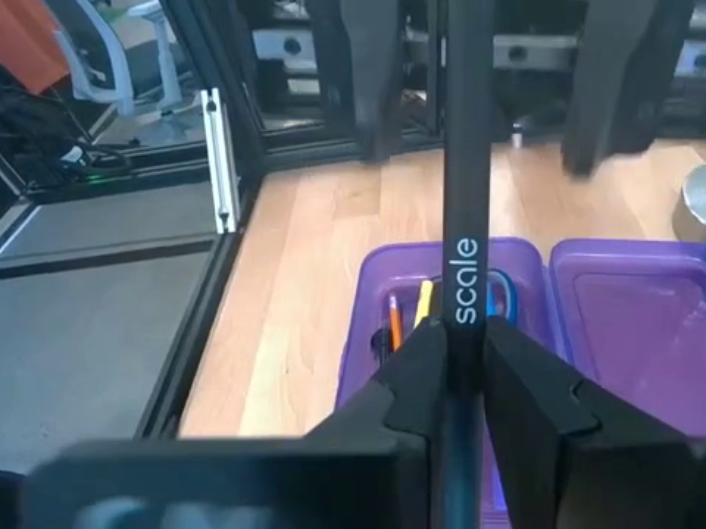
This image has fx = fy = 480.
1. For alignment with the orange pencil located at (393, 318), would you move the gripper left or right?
Left.
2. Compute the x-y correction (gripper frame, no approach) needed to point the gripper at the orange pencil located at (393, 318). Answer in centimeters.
3.5 centimeters to the left; 11.3 centimeters down.
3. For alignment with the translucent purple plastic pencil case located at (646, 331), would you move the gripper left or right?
Right.
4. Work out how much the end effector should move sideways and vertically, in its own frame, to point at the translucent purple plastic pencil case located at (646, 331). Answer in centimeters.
14.6 centimeters to the right; 10.7 centimeters down.
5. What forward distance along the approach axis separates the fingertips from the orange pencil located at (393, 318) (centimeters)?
Roughly 23.4 centimeters.
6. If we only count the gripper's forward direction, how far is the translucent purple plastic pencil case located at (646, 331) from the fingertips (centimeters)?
Roughly 20.3 centimeters.
